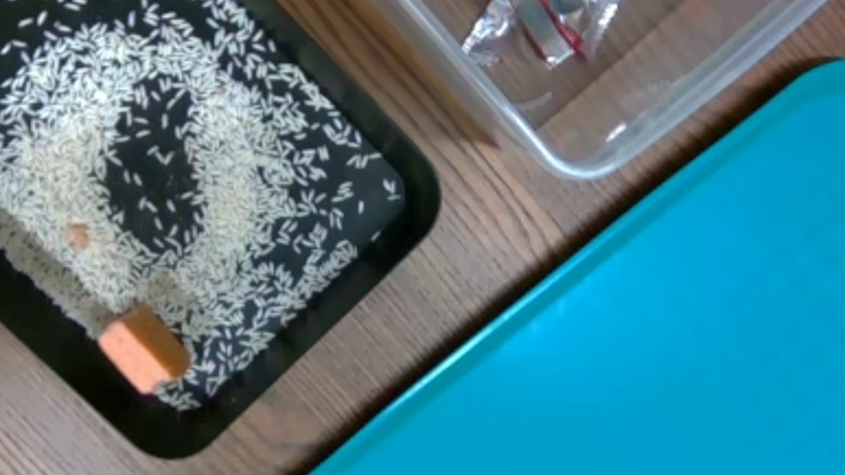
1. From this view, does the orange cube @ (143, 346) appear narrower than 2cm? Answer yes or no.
no
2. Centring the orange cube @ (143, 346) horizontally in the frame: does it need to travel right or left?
right
